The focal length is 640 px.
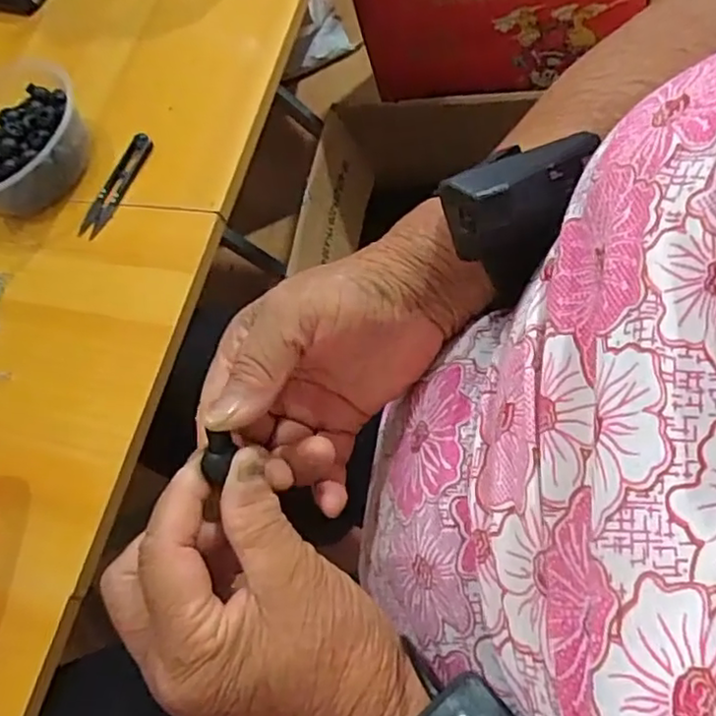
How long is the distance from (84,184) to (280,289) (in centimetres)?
39.9

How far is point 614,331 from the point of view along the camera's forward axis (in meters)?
0.178

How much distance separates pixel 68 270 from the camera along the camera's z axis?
1.731ft

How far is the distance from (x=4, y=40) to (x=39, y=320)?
0.356 metres

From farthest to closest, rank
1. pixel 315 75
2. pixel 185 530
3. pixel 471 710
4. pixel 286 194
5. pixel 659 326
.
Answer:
pixel 315 75 > pixel 286 194 > pixel 185 530 > pixel 471 710 > pixel 659 326

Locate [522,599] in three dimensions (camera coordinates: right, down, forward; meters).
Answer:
(0.052, 0.076, 0.202)

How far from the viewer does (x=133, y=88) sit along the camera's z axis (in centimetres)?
59.6

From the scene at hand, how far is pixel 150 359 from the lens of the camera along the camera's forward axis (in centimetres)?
47.5

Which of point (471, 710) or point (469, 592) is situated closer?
point (471, 710)

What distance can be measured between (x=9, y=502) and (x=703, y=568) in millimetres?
452

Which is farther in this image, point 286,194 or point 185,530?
point 286,194

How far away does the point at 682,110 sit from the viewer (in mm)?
189

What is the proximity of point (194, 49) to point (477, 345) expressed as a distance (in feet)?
1.531

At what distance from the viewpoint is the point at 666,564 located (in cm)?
15.5

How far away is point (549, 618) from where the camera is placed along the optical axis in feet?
0.614

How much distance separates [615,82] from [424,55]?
643 millimetres

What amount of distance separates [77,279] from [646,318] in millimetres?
470

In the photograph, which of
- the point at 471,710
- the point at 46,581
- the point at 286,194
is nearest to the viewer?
the point at 471,710

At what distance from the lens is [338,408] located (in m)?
0.310

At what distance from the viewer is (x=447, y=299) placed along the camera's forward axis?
285 mm

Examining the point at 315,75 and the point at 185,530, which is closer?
the point at 185,530

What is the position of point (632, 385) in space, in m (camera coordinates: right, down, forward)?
(0.071, 0.007, 0.166)

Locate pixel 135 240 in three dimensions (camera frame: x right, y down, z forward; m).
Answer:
(-0.182, -0.096, 0.525)
